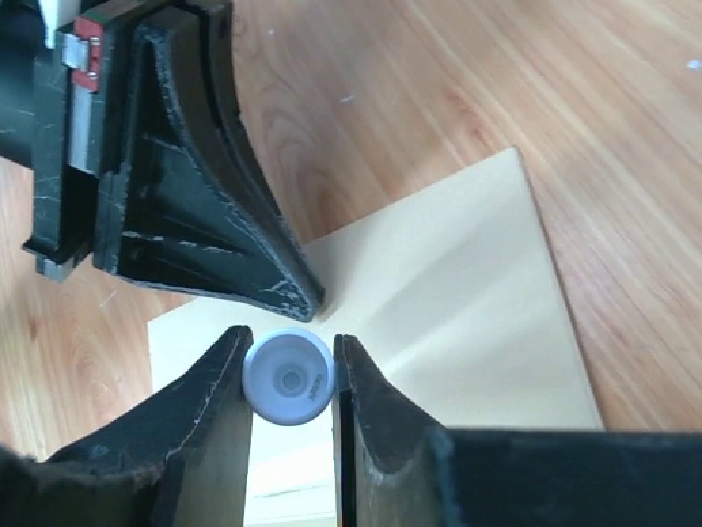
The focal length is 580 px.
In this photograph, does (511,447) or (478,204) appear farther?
(478,204)

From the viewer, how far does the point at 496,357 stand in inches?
7.71

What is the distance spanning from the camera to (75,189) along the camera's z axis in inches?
7.46

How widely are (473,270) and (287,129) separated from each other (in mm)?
114

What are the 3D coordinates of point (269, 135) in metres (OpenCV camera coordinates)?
(-0.039, -0.060, 0.273)

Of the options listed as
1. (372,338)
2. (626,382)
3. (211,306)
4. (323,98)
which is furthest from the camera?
(211,306)

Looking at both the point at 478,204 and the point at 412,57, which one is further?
the point at 412,57

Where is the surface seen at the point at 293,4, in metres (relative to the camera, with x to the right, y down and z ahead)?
(-0.027, -0.120, 0.272)

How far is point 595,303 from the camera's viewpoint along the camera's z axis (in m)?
0.179

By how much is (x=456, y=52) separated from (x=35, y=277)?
1.126 ft

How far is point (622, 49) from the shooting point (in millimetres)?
182

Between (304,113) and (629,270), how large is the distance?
0.150 meters

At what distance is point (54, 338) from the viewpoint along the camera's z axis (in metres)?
0.386

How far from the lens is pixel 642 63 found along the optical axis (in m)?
0.178

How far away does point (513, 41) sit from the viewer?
0.667ft

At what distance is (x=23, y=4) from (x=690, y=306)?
0.711 feet

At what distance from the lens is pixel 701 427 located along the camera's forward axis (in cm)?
16.0

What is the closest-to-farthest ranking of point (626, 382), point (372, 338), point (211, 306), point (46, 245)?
point (626, 382)
point (46, 245)
point (372, 338)
point (211, 306)

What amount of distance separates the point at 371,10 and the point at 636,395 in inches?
6.94

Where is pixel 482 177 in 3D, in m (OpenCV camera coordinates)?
(0.045, -0.030, 0.205)

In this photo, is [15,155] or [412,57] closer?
[15,155]

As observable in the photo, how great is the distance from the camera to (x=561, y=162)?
0.190m

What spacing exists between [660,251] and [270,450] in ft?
0.561
